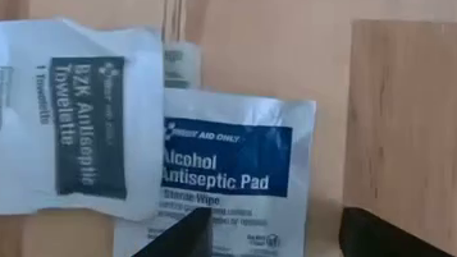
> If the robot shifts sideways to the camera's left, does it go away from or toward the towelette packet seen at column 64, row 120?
toward
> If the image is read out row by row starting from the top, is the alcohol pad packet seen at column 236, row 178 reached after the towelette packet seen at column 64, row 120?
yes
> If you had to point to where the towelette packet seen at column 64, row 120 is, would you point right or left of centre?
left
